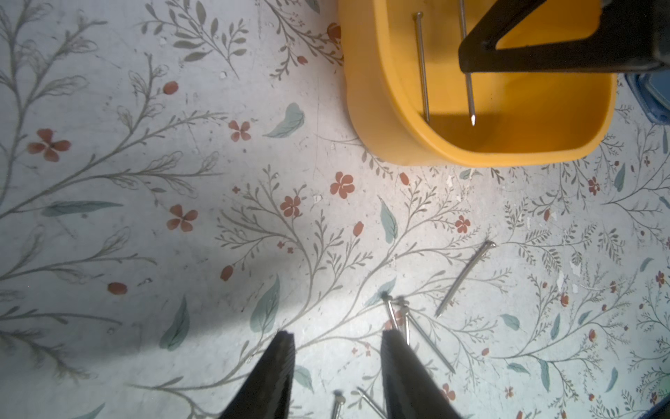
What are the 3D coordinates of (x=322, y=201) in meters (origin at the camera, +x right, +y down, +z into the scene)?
(-0.008, -0.005, 0.150)

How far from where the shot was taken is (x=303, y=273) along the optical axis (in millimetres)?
145

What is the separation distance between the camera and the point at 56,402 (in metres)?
0.107

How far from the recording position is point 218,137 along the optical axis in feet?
0.429

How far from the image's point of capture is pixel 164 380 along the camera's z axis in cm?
12.1

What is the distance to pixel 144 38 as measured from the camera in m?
0.120

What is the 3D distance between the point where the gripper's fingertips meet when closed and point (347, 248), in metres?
0.065

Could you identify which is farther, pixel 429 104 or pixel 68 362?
pixel 429 104

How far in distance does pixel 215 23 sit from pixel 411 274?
0.191m

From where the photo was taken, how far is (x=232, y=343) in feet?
0.431

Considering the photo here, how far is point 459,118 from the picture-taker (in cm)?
18.3

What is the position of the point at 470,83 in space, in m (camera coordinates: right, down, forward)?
(0.106, -0.092, 0.184)

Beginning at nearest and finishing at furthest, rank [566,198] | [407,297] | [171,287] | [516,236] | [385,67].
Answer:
[385,67], [171,287], [407,297], [516,236], [566,198]

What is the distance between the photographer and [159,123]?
0.122 metres

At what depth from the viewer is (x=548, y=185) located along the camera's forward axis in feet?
0.723

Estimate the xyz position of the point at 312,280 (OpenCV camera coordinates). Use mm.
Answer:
(-14, 42, 147)

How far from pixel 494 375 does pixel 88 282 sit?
0.921 feet

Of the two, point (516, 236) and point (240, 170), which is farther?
point (516, 236)

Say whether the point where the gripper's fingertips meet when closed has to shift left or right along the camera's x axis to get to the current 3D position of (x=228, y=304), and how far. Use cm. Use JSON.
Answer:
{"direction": "left", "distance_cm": 6.0}

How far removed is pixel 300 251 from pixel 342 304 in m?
0.043

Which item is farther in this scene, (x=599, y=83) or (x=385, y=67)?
(x=599, y=83)

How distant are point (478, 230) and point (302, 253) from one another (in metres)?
0.145

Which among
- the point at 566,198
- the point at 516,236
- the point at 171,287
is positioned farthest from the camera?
the point at 566,198

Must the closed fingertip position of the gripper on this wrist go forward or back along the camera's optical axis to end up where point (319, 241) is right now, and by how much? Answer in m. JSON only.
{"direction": "forward", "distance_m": 0.053}

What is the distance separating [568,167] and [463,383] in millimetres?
215

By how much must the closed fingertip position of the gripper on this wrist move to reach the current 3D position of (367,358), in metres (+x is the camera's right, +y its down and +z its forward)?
(0.022, 0.043, 0.062)

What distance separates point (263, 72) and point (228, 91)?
24 mm
